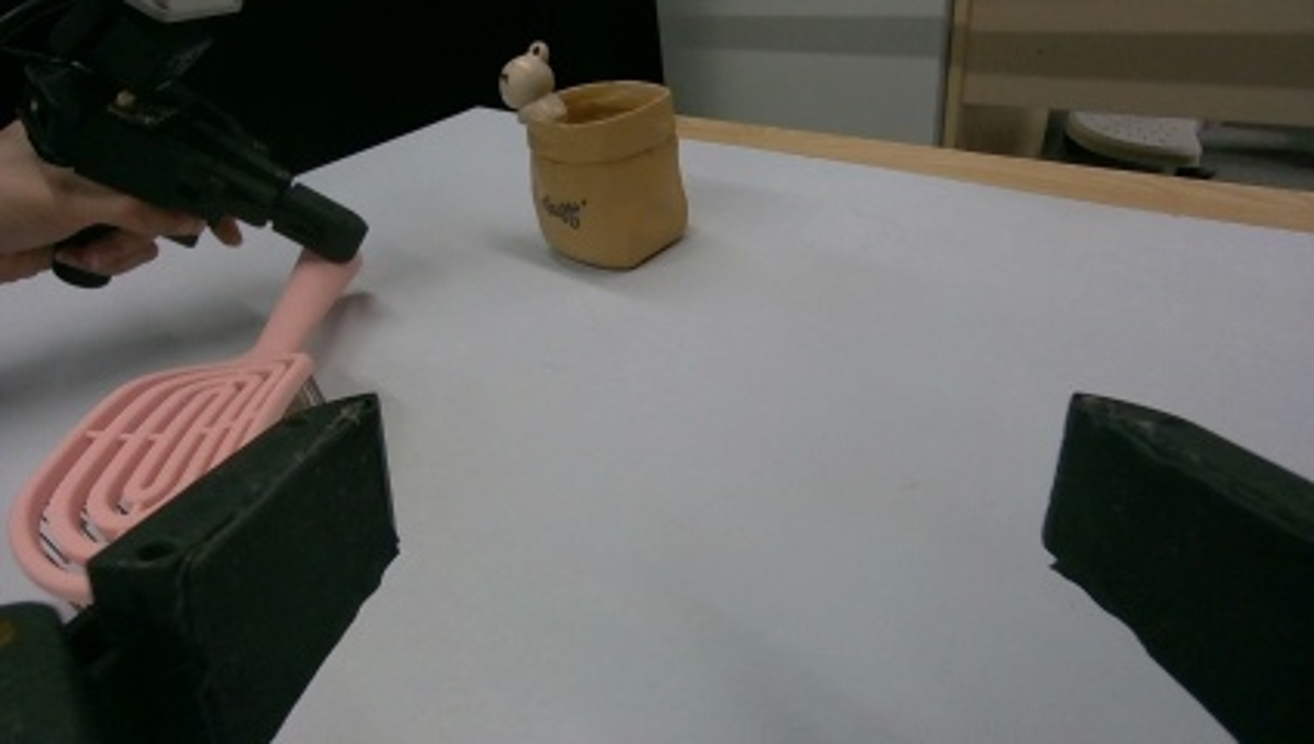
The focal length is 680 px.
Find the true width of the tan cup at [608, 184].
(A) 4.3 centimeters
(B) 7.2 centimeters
(B)
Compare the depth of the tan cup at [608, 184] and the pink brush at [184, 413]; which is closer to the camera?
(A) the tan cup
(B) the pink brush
(B)
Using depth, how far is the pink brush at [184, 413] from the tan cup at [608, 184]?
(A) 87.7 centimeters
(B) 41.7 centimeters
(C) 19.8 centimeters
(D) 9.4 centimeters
(C)
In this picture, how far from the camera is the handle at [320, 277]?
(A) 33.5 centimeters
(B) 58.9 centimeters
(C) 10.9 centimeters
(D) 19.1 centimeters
(A)
